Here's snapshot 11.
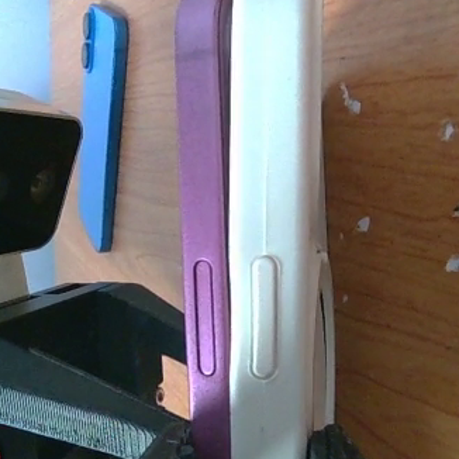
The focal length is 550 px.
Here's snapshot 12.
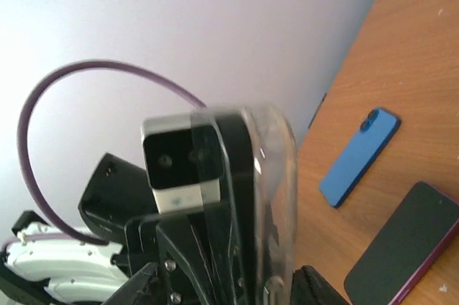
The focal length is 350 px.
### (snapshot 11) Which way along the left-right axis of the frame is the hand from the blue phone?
right

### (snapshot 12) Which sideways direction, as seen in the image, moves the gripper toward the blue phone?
right

